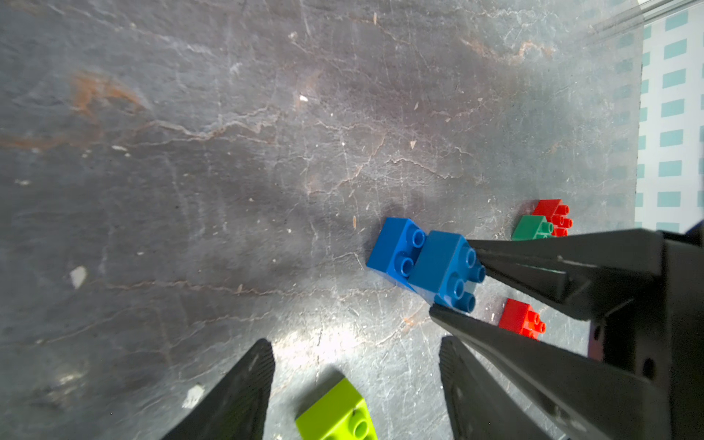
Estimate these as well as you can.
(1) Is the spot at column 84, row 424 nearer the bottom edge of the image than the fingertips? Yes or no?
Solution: yes
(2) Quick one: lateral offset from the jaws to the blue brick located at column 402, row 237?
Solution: 0.03 m to the right
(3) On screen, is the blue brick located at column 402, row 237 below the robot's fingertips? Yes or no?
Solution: no
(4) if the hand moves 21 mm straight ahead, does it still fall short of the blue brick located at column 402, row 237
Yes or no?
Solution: yes
